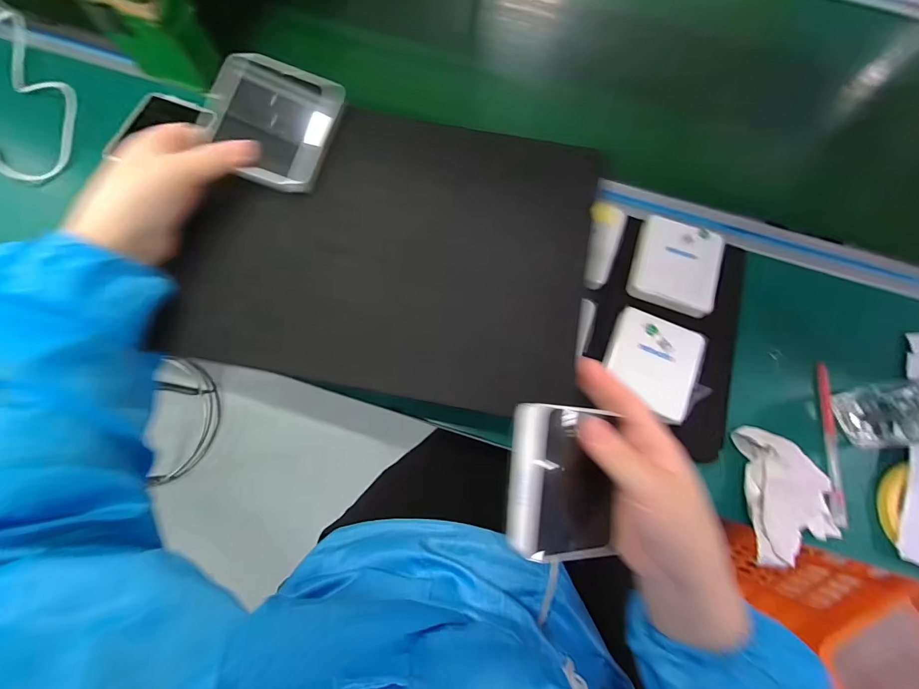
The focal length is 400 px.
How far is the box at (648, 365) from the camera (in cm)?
39.4
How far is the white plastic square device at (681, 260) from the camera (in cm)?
43.2
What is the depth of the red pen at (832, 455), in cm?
40.3
